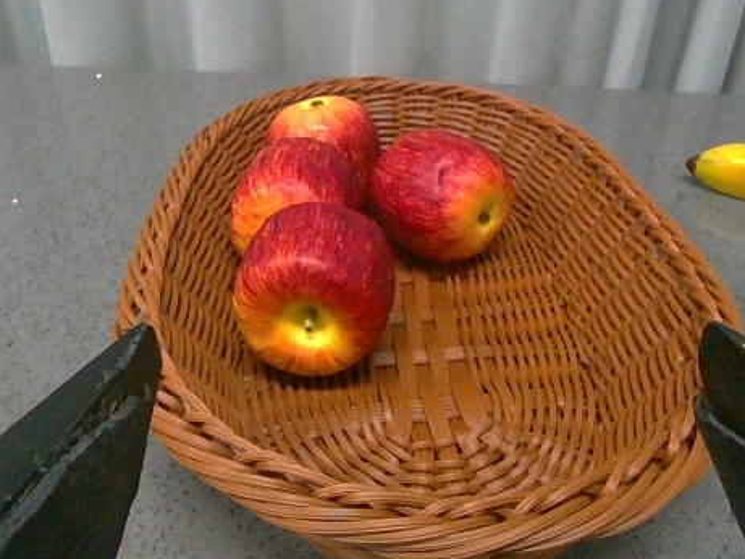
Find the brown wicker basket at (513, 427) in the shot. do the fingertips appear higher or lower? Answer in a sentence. The fingertips are higher in the shot.
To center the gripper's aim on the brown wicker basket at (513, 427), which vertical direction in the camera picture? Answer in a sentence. The answer is down.
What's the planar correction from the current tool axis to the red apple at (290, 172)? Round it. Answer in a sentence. Go 0.04 m to the left and 0.07 m down.
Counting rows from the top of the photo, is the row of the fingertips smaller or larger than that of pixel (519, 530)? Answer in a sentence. The row number is smaller for the fingertips.
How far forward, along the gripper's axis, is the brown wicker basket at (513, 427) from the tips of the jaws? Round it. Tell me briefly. About 0.10 m along the axis.
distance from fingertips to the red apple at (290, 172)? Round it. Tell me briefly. Looks like 0.21 m.
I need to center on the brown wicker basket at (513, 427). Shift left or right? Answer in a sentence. That's right.
